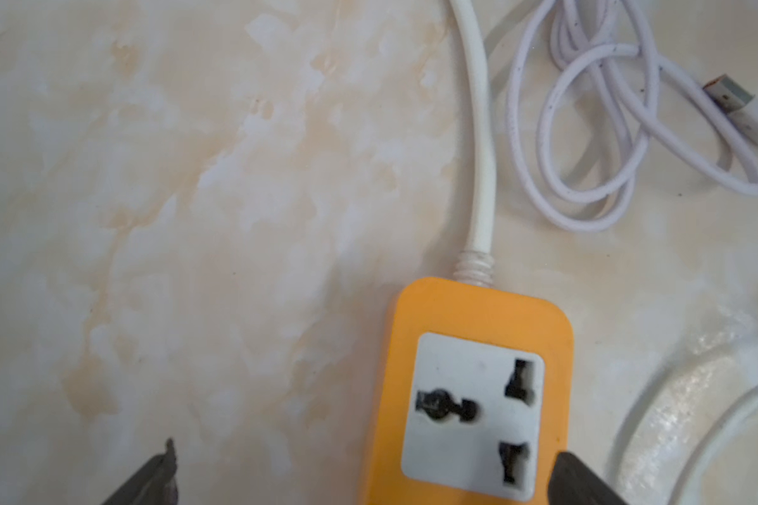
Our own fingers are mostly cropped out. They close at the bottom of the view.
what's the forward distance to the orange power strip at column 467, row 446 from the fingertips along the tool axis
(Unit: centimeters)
0.8
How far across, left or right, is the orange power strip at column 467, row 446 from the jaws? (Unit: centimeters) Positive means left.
-2.4
